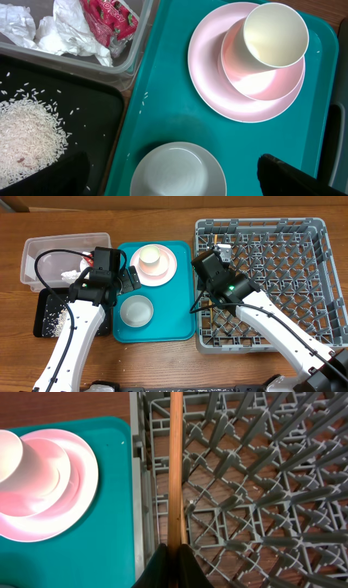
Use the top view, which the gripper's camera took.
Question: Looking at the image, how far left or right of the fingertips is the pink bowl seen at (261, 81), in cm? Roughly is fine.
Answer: Close to 14 centimeters to the right.

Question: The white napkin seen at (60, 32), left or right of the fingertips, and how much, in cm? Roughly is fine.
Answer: My estimate is 15 centimeters to the left.

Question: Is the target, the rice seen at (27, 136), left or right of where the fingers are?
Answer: From what I can see, left.

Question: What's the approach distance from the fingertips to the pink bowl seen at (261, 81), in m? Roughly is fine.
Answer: It's 0.19 meters.

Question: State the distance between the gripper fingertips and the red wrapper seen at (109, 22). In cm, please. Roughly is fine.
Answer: I'd put it at 19 centimeters.

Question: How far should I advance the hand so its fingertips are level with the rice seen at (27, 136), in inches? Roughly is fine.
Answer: About 5 inches.

